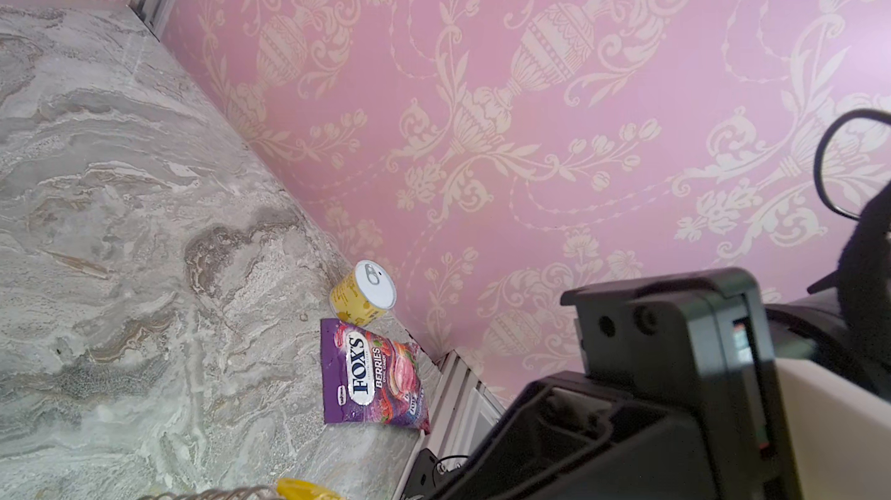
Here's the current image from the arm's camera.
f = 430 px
the yellow can at (364, 294) width, estimated: 92 millimetres.
the yellow can at (364, 294) compared to the small yellow key tag, nearer: The small yellow key tag.
